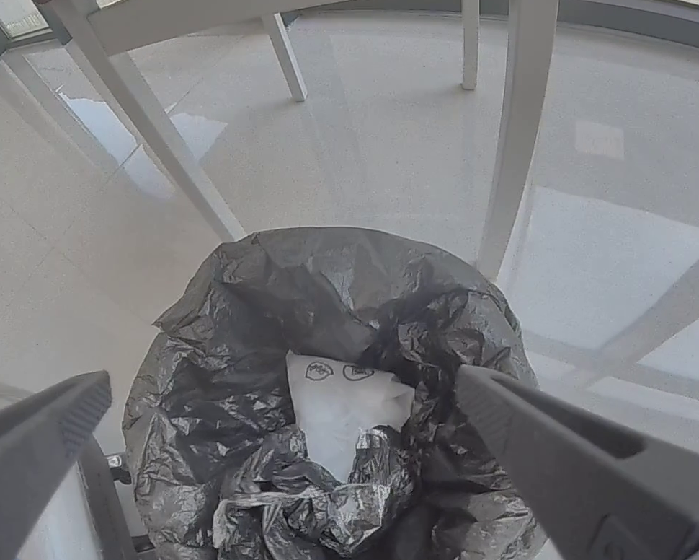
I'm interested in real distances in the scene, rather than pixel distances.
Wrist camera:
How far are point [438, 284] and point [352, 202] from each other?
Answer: 14.6 inches
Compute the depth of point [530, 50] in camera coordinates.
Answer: 7.8 inches
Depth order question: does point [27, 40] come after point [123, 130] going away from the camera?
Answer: yes
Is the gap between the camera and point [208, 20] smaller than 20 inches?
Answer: yes
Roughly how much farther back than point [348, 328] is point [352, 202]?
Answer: 12.8 inches
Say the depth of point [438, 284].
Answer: 8.3 inches
